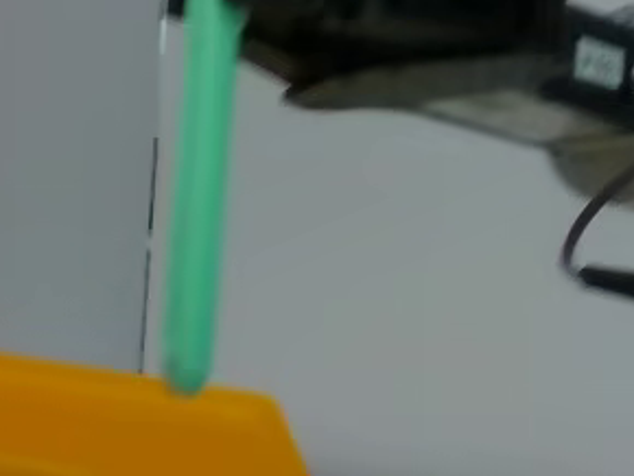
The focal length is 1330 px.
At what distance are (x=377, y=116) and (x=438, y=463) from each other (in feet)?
0.741

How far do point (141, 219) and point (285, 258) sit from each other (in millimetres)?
100

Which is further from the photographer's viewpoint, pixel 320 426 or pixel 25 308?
pixel 320 426

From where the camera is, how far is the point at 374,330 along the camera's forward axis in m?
0.862

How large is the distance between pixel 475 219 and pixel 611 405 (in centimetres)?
14.0

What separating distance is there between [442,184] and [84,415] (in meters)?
0.385

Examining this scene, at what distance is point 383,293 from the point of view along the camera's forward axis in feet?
2.817

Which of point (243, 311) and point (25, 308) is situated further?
point (243, 311)

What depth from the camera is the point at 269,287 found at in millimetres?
879

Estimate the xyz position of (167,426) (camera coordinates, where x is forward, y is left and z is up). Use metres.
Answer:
(0.503, 0.057, -0.072)

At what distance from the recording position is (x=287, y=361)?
87.9 centimetres

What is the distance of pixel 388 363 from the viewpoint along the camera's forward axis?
2.824 ft

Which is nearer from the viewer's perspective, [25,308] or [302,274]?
[25,308]

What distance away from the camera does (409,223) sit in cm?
85.1

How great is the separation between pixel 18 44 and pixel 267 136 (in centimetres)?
20.3

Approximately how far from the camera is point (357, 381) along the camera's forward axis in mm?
868

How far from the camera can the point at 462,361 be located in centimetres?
84.8

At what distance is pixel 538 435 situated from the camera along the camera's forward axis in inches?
32.99

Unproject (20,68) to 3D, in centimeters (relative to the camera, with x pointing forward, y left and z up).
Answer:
(72.7, 16.3, 9.3)

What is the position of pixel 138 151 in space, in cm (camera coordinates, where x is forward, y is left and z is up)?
(87.3, 11.7, 5.7)

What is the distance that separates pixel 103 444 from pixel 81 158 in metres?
0.321
